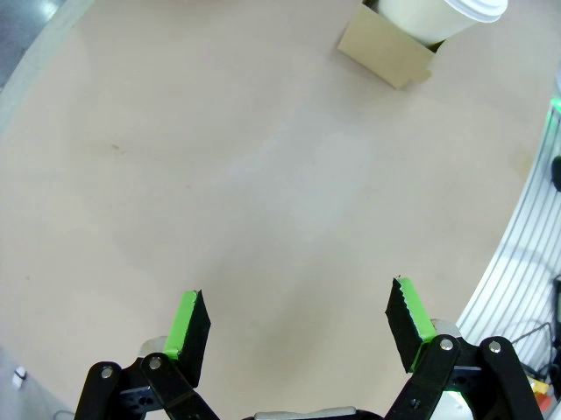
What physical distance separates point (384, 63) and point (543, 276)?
0.57 meters

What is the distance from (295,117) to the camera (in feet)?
1.03

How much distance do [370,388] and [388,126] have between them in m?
0.30

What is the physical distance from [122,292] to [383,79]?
36.8 cm

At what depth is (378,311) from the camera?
1.055 feet

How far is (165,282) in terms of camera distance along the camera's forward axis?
0.31 metres

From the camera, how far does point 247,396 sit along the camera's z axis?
0.31 metres

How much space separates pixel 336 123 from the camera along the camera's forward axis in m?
0.32

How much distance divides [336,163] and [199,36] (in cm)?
20.7

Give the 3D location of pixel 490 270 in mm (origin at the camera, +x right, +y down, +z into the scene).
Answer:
(382, 102, 485)

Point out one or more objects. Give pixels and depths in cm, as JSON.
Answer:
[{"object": "carrier", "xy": [386, 52], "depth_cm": 27.4}]

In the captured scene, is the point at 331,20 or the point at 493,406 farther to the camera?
the point at 331,20

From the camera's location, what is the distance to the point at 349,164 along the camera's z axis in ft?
1.05

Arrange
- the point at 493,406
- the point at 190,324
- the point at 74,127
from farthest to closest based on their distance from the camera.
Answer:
the point at 74,127 > the point at 190,324 > the point at 493,406

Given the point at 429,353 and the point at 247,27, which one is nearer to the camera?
the point at 429,353

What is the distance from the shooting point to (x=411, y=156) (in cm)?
32.5

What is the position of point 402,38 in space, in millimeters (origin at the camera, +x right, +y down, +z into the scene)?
(109, -157, 239)

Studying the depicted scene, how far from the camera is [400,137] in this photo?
12.74 inches
